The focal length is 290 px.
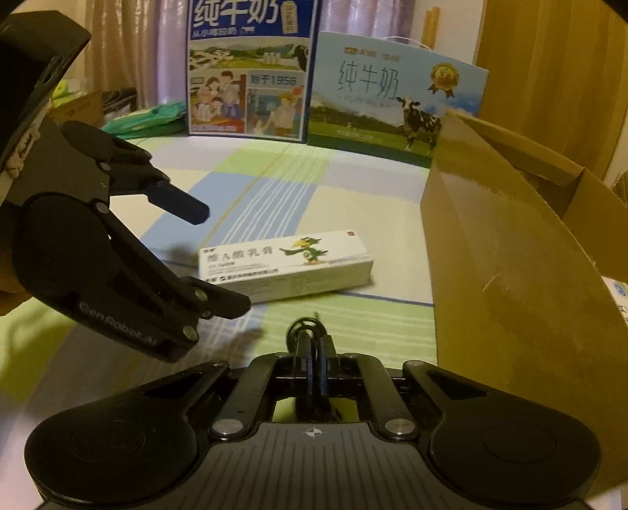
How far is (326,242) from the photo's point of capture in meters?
0.22

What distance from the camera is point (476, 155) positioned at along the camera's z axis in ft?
0.54

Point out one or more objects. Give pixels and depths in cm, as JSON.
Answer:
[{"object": "tall wall", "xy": [491, 255], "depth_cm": 13.2}]

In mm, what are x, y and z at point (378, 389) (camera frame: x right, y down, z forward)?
(17, 30, 70)

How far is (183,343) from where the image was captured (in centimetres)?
10.7

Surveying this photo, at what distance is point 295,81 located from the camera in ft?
1.28

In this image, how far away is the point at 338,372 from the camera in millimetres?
100

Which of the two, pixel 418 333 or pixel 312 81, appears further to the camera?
pixel 312 81

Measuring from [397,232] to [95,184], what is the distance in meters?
0.27

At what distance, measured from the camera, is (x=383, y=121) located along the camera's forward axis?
0.41 m

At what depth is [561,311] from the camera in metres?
0.07

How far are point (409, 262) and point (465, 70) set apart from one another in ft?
1.11

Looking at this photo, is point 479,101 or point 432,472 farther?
point 479,101

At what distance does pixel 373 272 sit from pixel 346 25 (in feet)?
4.25

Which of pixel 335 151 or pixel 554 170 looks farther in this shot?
pixel 335 151

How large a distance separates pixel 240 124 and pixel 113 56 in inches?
60.82

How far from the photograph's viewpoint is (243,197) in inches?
12.44

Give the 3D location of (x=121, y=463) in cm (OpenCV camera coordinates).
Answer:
(-3.5, 3.5, 3.6)
